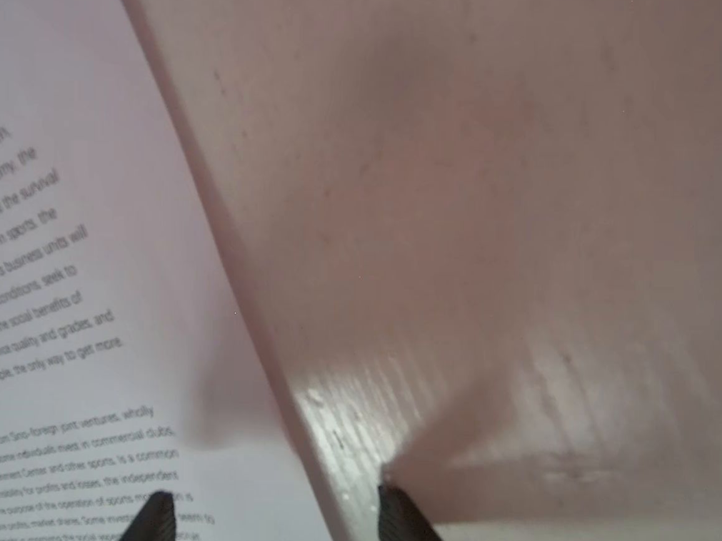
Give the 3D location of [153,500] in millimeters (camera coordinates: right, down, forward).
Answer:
(-44, 45, 81)

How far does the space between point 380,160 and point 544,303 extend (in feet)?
0.120

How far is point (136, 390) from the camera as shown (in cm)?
9.9

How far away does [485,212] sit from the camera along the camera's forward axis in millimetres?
77

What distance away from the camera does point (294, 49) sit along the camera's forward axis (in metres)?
0.071

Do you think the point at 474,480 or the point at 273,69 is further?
the point at 474,480

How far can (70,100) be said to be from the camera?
77 millimetres

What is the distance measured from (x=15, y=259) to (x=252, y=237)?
6.5 centimetres

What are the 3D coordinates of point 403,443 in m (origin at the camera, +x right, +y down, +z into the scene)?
(0.008, 0.035, 0.094)

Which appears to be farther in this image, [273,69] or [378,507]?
[378,507]

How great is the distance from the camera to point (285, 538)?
4.25 inches

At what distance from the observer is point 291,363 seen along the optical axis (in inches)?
3.57

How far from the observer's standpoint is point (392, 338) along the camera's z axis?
0.086m

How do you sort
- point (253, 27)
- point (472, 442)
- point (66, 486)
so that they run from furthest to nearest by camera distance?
1. point (66, 486)
2. point (472, 442)
3. point (253, 27)

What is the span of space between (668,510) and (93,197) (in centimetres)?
12.7

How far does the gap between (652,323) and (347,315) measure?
0.050 m

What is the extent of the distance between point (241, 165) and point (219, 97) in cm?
1.2

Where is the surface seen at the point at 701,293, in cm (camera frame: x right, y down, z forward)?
(5.1, 0.3, 7.7)

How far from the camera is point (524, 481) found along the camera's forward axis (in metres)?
0.093

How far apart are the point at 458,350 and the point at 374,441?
0.090 ft

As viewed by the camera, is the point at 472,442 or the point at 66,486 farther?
the point at 66,486

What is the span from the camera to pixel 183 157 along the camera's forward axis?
0.257ft

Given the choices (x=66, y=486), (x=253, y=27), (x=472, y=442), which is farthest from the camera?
(x=66, y=486)
